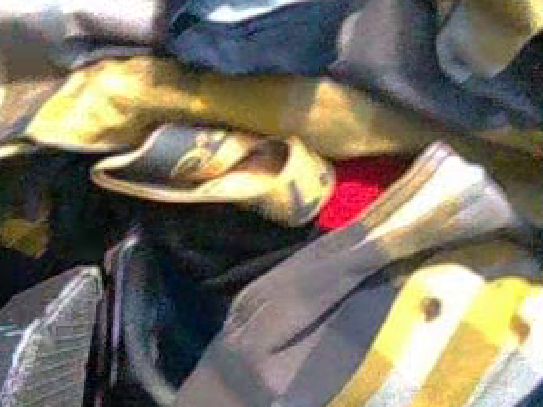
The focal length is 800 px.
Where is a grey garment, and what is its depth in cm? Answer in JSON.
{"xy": [279, 359], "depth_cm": 26.7}
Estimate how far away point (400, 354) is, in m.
0.269
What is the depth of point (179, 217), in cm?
27.9
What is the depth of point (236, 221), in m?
0.279
